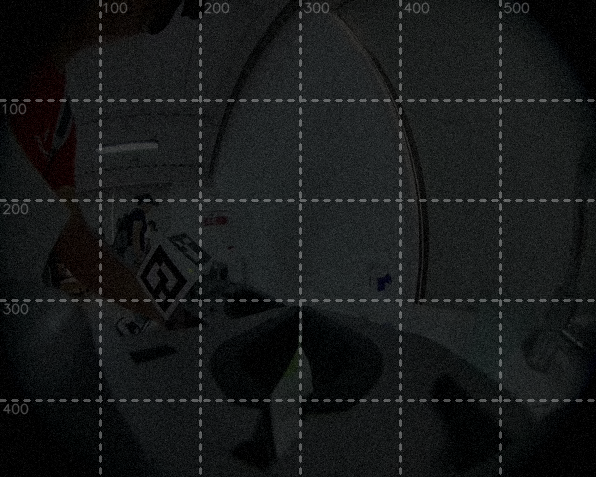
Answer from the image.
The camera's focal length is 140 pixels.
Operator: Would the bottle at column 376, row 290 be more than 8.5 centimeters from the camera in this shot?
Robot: yes
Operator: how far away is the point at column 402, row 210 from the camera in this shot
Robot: ~22.0 centimeters
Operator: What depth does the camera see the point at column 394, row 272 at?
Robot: ~23.6 centimeters
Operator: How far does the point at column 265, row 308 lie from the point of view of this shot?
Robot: ~21.4 centimeters
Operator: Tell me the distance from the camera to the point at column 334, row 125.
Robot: ~31.6 centimeters
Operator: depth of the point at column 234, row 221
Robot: ~102.1 centimeters
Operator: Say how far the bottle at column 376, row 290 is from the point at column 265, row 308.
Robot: ~17.1 centimeters
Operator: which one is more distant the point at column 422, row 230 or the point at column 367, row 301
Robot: the point at column 422, row 230
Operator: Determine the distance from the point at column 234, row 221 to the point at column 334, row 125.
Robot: ~93.9 centimeters
